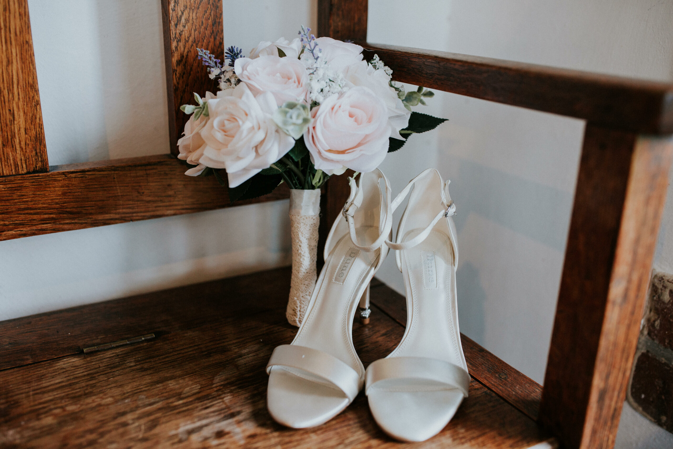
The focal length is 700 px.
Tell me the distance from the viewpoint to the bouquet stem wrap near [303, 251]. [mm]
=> about 647 mm
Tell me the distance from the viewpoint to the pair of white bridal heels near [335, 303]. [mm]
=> about 632 mm
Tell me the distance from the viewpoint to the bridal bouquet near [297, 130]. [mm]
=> about 536 mm
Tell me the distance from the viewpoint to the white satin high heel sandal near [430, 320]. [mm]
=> about 613 mm
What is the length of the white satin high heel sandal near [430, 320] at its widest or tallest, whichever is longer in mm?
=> about 232 mm
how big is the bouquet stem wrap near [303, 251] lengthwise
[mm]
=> about 126 mm
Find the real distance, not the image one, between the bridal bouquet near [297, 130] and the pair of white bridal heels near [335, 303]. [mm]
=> about 176 mm
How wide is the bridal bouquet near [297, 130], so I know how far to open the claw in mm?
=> about 200 mm
